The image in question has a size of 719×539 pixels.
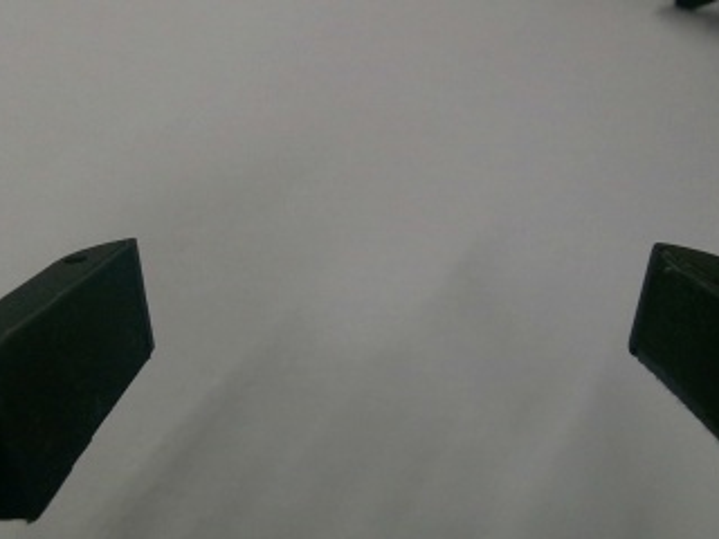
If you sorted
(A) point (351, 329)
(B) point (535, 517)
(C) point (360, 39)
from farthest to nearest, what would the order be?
(C) point (360, 39)
(A) point (351, 329)
(B) point (535, 517)

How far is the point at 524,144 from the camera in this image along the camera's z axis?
0.176m

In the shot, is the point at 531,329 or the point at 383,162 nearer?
the point at 531,329

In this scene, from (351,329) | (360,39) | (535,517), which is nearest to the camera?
(535,517)

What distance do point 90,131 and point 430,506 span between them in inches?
6.27

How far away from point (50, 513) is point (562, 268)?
0.151 m

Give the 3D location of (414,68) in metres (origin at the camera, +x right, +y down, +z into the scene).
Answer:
(0.022, -0.080, 0.192)

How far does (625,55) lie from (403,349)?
16.8cm

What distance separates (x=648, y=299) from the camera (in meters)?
0.084

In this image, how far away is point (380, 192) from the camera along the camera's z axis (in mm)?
161

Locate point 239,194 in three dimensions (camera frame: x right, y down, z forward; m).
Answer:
(-0.039, -0.024, 0.157)

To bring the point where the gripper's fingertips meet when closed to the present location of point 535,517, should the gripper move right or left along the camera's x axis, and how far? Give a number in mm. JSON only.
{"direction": "right", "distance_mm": 32}

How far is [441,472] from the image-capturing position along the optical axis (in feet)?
0.392

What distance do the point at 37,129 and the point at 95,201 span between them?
40 millimetres

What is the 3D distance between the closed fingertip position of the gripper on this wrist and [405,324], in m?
0.028

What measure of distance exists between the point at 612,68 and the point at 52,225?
8.54 inches

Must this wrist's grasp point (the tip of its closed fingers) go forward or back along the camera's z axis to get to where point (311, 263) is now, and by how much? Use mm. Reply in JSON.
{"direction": "forward", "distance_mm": 34}

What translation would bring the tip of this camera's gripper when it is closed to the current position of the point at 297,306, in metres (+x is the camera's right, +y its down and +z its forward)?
(-0.028, 0.004, 0.026)

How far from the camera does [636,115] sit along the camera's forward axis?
0.617 ft

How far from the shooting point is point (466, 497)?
117mm

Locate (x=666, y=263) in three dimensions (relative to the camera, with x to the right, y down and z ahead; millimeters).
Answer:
(50, -1, 79)

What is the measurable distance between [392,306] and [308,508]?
57 millimetres

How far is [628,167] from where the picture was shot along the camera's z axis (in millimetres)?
175

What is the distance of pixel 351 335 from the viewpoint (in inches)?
5.34

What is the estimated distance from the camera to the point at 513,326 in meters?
0.141

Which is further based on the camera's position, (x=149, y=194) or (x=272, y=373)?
(x=149, y=194)
